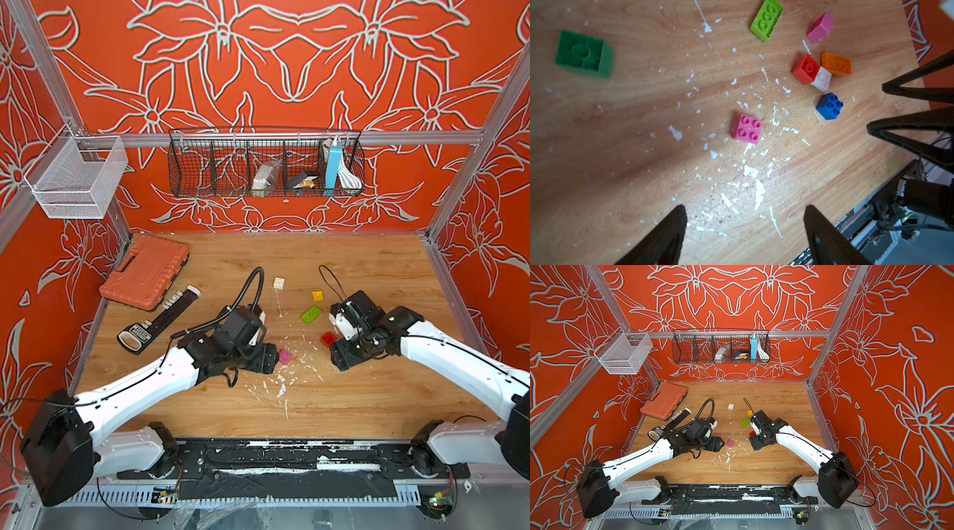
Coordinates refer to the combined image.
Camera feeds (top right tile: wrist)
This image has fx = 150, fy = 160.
Query: Need to align with the lime brick near <767, 19>: what's my horizontal and vertical correction?
Result: 3.6 centimetres right, then 12.5 centimetres up
Query: What distance separates the green brick near <585, 53> from the camera?
Result: around 14.3 centimetres
Query: left/right + up/down from the gripper axis to the green brick near <585, 53>
Result: 15.4 centimetres left, then 8.3 centimetres up
Query: How much does the wrist need to advance for the fingertips to be even with the lime brick near <767, 19>?
Result: around 21.5 centimetres
